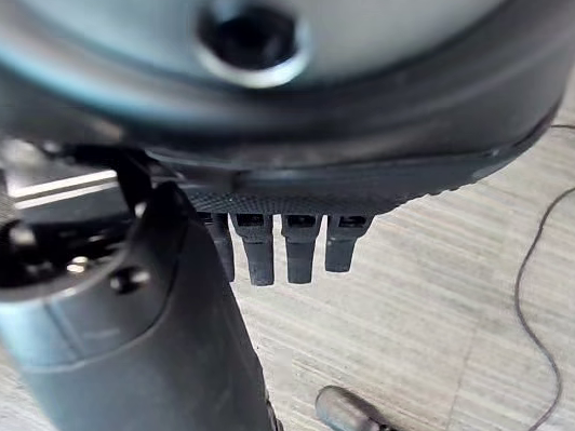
Between the surface at (235, 318) and the surface at (458, 372), the object deeper in the scene is the surface at (458, 372).
Seen from the camera, the surface at (85, 326) lies at a depth of forty-seven millimetres.
Measured in 3D, the distance from the surface at (458, 372) to the surface at (85, 326) is six hundred seventy-three millimetres.
